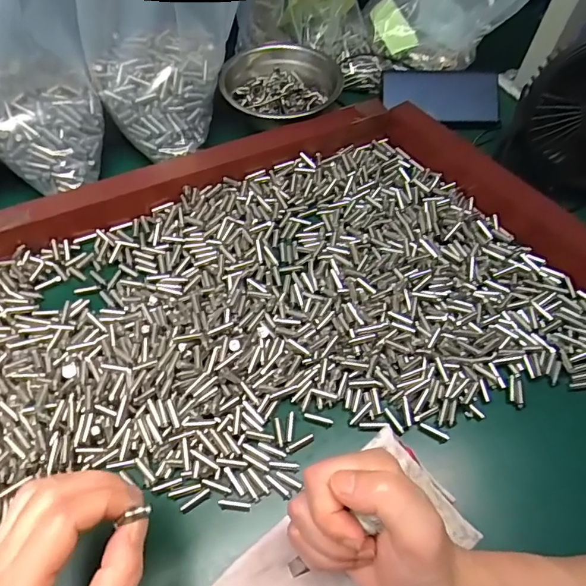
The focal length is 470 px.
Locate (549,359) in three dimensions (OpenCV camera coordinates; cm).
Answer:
(19.5, 5.1, 35.9)

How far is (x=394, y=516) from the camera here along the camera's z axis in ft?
0.667

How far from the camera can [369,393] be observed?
347 millimetres

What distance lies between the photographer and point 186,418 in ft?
1.070

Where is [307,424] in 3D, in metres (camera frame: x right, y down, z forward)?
(0.010, 0.094, 0.337)

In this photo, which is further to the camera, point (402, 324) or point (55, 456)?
point (402, 324)

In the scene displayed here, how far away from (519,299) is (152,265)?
310 mm

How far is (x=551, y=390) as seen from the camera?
35.6 cm

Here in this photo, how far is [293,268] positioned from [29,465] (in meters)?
0.239

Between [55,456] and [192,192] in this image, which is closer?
[55,456]

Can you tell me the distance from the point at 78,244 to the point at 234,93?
232mm

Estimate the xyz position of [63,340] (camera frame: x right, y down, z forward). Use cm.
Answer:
(-17.6, 3.7, 36.1)

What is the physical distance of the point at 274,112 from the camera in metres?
0.484

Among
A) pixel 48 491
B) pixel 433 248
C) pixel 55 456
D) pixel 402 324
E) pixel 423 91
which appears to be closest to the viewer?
pixel 48 491

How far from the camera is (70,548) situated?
20.2 cm

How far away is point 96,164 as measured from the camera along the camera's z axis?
0.457 m

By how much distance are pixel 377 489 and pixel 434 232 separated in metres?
0.274

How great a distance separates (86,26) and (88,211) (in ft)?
0.513

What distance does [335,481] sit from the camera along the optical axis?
22.0 cm

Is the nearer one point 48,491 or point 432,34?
point 48,491

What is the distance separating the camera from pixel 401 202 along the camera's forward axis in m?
0.442

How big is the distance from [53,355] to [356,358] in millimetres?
228

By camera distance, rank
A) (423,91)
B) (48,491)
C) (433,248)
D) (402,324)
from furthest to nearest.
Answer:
(423,91), (433,248), (402,324), (48,491)
